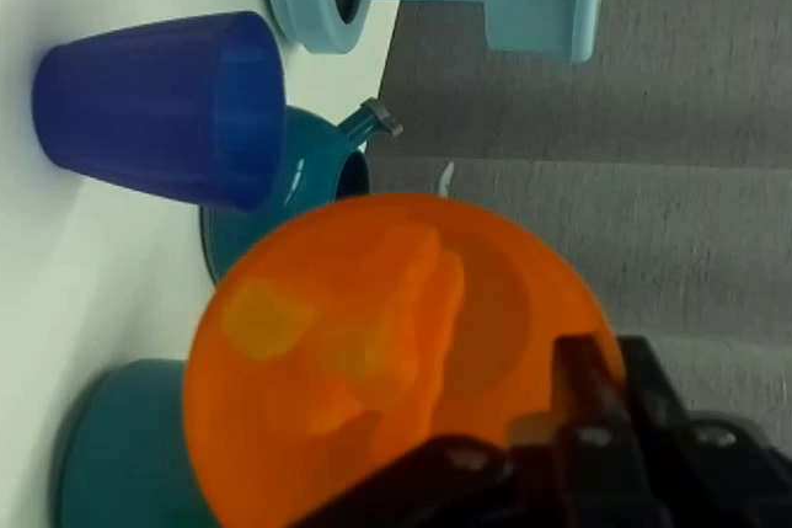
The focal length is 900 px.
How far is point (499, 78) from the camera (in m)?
1.223
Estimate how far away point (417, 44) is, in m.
1.253
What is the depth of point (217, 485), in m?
0.170
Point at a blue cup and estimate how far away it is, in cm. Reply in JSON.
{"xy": [159, 101], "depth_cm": 32.7}
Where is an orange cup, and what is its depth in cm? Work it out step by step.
Location: (389, 316)
Edge pixels: (185, 416), (571, 270)
Size in the image = sqrt((571 - 185)**2 + (416 - 270)**2) = 413 px
True size ~ 8.1 cm
Distance = focal length * true size / size in the image = 900 * 8.1 / 413 = 17.7 cm
